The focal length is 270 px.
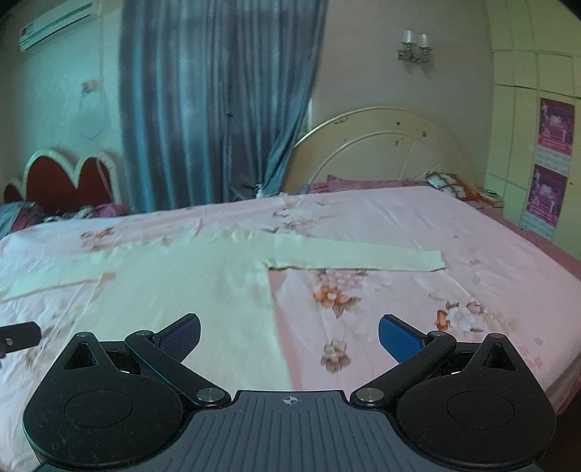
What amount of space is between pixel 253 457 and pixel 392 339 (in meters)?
0.094

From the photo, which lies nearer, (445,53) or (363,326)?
(363,326)

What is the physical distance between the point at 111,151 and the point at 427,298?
210.5 cm

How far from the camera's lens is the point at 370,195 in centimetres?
90.5

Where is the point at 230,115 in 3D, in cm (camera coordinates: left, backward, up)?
(40.2, -160.6, 90.5)

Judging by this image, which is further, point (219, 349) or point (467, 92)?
point (467, 92)

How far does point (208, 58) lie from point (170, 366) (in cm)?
190.4

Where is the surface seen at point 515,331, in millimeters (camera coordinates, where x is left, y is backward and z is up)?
(-372, -318, -132)

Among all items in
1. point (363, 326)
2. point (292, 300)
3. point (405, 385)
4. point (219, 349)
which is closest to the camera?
point (405, 385)

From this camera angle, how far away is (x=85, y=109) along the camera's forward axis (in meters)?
1.390

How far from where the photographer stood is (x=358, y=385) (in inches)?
11.51

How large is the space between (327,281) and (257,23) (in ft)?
6.036

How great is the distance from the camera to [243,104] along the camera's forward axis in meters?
1.610

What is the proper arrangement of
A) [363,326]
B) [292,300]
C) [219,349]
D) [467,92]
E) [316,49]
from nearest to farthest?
[219,349]
[363,326]
[292,300]
[316,49]
[467,92]

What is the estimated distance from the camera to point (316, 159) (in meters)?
1.879

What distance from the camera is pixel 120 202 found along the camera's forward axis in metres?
1.740

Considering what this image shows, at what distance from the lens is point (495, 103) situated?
1.810 m

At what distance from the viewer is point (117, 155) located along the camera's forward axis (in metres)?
1.606

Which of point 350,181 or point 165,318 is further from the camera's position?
point 350,181

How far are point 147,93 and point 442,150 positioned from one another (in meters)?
2.375

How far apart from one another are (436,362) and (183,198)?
1.980 meters

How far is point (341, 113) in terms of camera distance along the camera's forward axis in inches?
69.22

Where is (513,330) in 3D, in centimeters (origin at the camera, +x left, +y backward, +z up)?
(-36.8, -32.1, -13.1)
